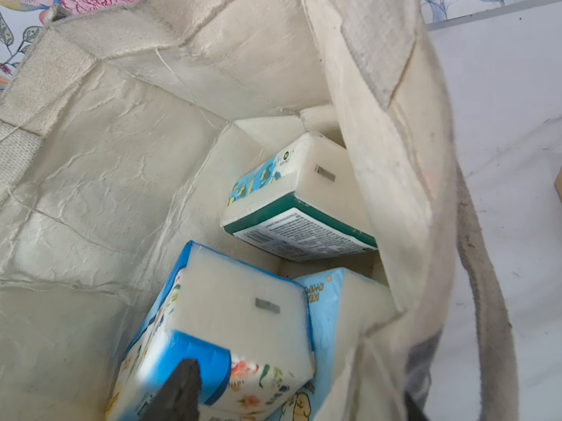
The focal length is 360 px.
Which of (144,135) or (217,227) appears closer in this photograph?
(144,135)

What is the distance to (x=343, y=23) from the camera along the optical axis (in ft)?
0.369

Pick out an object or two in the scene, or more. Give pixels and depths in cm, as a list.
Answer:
- green-white pack (293,207): 23.6 cm
- blue pack (238,329): 20.3 cm
- cream canvas bag (54,231): 25.4 cm

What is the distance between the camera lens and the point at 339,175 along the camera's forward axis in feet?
0.782

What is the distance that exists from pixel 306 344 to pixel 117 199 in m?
0.172

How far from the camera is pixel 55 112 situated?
0.209 metres

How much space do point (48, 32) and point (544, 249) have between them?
15.10 inches

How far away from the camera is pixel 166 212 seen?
1.008ft

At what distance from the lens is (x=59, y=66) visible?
19.5cm

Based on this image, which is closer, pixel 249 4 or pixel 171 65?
pixel 249 4

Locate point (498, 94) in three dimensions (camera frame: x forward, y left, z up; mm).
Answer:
(374, -231, 116)

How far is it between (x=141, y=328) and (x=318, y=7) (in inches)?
9.46

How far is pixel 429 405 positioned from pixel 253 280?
0.597 feet

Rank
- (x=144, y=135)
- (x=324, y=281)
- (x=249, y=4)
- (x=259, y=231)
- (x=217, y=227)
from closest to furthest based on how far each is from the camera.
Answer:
(x=249, y=4) < (x=324, y=281) < (x=144, y=135) < (x=259, y=231) < (x=217, y=227)

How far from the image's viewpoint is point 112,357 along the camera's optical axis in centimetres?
27.4

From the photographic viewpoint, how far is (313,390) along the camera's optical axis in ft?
0.690

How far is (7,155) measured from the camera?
212 millimetres

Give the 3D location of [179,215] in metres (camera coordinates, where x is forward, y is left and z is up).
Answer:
(0.313, 0.089, -0.003)
